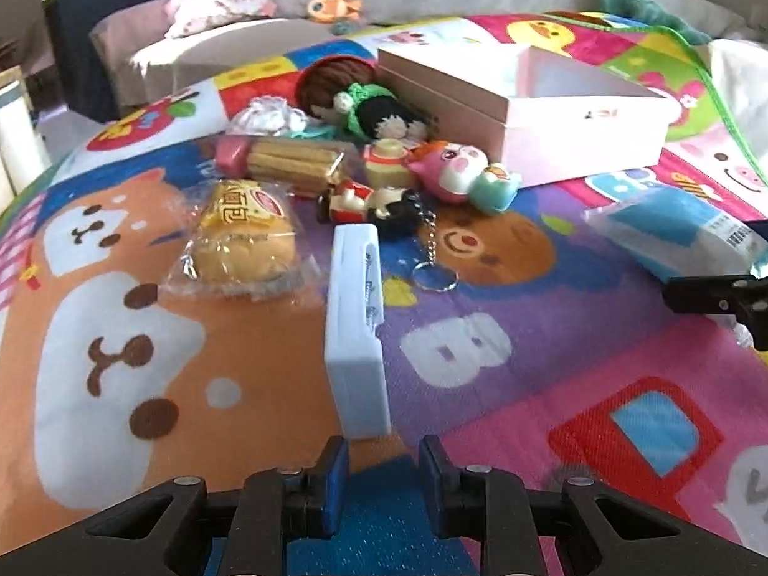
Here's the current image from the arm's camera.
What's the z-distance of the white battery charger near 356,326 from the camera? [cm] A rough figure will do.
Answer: 15
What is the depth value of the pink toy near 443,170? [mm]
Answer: 263
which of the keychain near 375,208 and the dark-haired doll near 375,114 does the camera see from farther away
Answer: dark-haired doll
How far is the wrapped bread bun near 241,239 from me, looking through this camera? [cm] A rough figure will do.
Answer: 22
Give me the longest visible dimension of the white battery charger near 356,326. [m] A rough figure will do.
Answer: 0.08
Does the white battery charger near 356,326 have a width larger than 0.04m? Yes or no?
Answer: no
